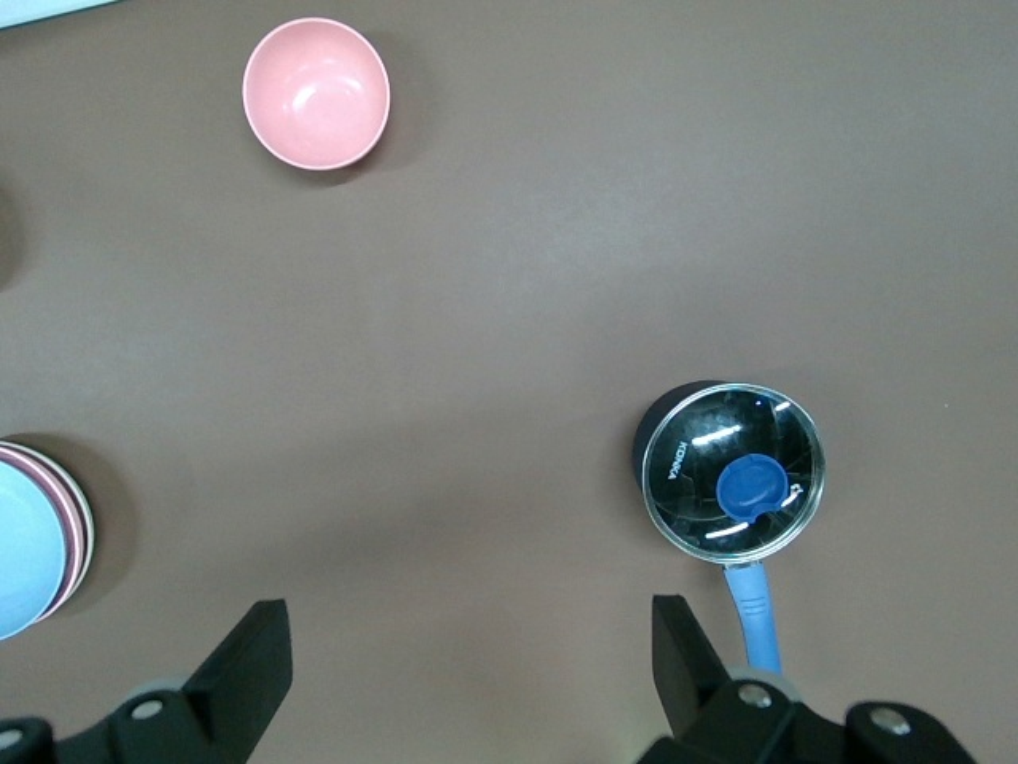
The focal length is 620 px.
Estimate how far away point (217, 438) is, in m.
0.663
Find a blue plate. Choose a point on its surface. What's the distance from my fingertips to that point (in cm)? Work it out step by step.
Where the fingertips would meet: pixel (472, 608), depth ≈ 16.4 cm
Blue plate: pixel (18, 559), depth ≈ 62.0 cm
Forward = object depth − fingertip depth = 62.0 − 16.4 = 45.6 cm
Right of the fingertips ≈ -49.2 cm
Down from the fingertips ≈ 11.8 cm
Total distance = √(forward² + right² + down²) = √(45.6² + (-49.2)² + 11.8²) = 68.1 cm
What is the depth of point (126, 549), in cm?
67.7
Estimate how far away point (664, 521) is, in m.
0.588
